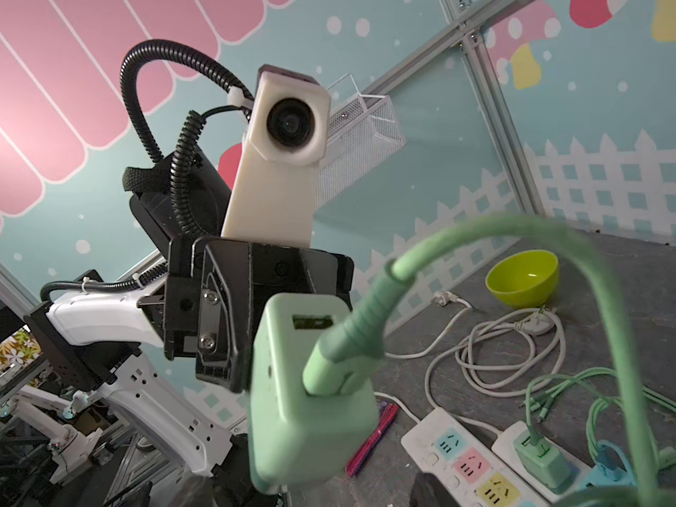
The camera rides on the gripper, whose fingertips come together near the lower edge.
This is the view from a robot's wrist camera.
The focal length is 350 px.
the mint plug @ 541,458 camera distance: 34.7 cm
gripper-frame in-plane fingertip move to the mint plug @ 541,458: 22.2 cm to the right, 19.5 cm down
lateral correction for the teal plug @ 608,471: Right
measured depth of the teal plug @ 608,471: 30.3 cm
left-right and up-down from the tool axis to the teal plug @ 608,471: 25.2 cm to the right, 17.0 cm down
